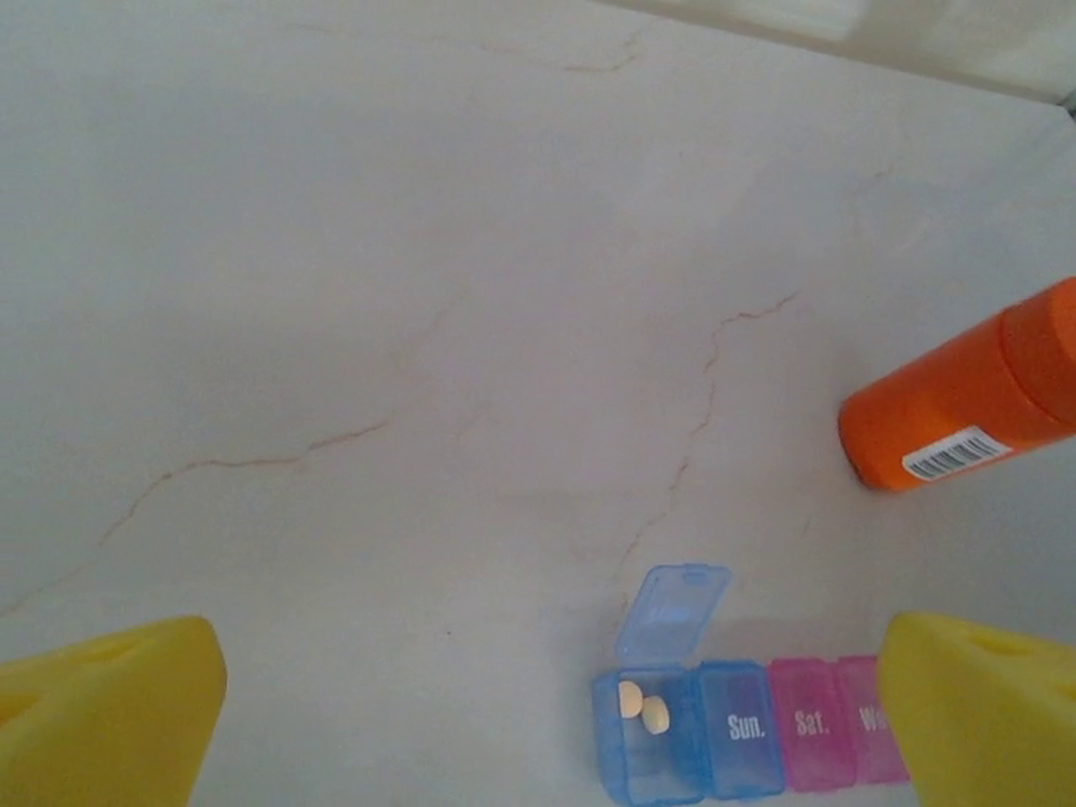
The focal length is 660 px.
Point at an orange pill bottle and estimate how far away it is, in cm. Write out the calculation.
Location: (967, 404)
Edges: (948, 341), (1005, 458)
Size in the image = sqrt((1005 - 948)^2 + (458 - 341)^2) = 130 px
True size ≈ 4.9 cm
Depth = focal length * true size / size in the image = 660 * 4.9 / 130 = 24.9 cm
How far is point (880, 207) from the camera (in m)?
0.412
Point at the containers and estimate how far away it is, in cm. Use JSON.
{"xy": [740, 732], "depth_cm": 20.6}
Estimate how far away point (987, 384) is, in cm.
23.8
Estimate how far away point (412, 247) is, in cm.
27.5
